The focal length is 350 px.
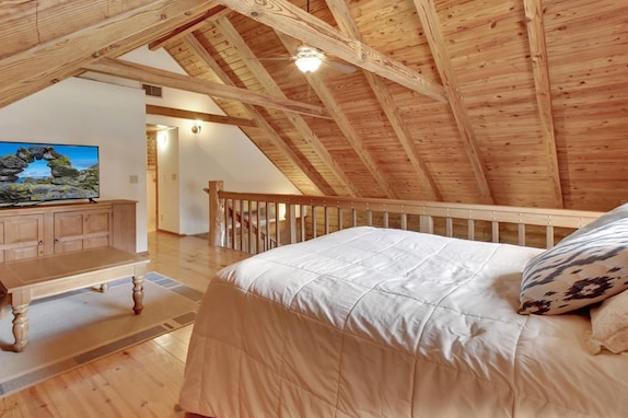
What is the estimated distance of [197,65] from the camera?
19.4ft

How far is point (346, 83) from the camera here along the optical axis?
476 cm

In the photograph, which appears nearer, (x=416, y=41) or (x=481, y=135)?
(x=416, y=41)

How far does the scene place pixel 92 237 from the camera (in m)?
3.90

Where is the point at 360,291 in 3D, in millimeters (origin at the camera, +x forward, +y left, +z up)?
(1254, -167, -297)

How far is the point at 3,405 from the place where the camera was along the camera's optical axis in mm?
1753

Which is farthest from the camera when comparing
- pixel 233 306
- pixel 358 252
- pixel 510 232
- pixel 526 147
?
pixel 510 232

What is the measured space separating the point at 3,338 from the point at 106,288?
96 cm

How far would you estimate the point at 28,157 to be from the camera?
3633 mm

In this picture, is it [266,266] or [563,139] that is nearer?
[266,266]

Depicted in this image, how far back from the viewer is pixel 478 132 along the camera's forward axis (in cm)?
441

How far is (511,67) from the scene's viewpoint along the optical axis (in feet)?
11.5

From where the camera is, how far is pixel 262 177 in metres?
7.62

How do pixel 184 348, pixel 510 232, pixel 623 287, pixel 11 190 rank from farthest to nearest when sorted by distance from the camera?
1. pixel 510 232
2. pixel 11 190
3. pixel 184 348
4. pixel 623 287

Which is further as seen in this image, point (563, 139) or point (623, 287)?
point (563, 139)

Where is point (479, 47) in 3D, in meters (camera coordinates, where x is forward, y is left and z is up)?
(3.49, -1.67, 1.63)

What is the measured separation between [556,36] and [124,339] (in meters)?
4.34

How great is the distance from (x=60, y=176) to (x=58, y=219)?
1.75ft

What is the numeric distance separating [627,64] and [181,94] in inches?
230

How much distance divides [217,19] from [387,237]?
396 cm

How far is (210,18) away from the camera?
4166 mm

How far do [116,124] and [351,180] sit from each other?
4076mm

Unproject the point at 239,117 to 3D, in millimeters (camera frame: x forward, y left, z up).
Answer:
(6479, 1413, 1724)
